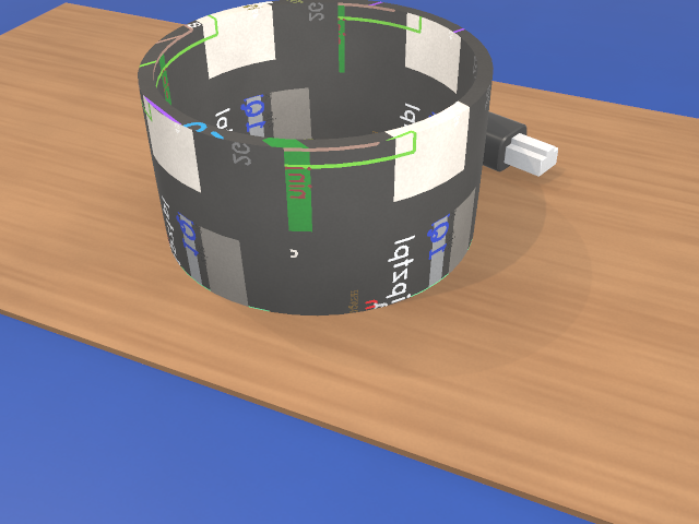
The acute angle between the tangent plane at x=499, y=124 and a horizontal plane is 0°.
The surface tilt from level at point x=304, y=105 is 89°.
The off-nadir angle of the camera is 53°.
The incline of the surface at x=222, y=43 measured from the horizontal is 90°.
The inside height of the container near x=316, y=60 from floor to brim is 2.1 inches.
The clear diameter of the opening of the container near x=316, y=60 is 3.8 inches.
